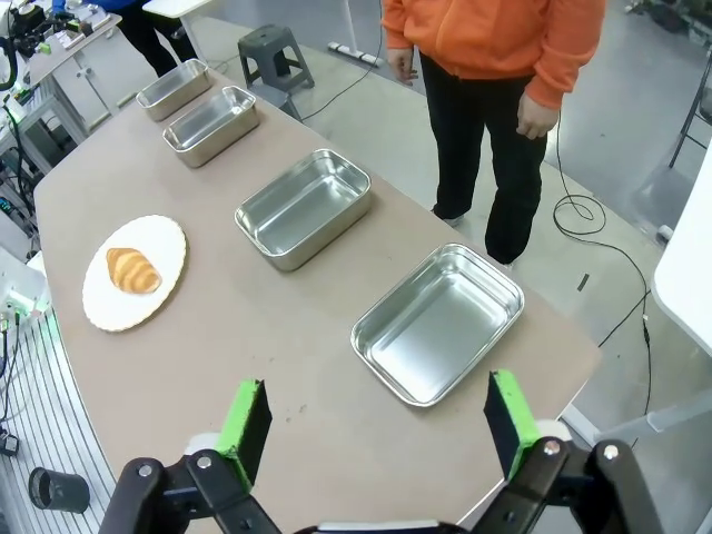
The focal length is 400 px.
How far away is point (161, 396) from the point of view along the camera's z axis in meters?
0.491

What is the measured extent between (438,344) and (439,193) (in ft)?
3.578

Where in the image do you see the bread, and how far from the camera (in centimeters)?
(134, 270), 56.5 centimeters

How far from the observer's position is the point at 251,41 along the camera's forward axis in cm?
187.9

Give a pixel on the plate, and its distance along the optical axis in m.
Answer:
[122,313], 0.563 m

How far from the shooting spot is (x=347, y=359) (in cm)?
47.8

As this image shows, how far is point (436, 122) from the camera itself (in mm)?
1133

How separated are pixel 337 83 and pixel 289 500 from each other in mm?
2356

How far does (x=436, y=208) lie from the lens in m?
1.567

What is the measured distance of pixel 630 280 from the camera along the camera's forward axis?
131.2cm

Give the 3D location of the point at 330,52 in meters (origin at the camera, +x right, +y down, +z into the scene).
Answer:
(-0.177, -1.537, 2.492)

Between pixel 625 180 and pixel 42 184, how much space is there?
2233mm

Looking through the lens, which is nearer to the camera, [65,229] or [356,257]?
[356,257]

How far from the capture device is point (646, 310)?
4.044 feet

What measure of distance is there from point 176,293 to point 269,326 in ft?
0.575

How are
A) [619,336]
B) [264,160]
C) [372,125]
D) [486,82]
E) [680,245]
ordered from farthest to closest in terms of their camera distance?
[372,125]
[619,336]
[486,82]
[264,160]
[680,245]

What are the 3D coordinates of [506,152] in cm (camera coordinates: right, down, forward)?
(38.9, -31.5, 96.0)

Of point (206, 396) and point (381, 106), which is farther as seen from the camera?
point (381, 106)

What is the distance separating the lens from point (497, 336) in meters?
0.427
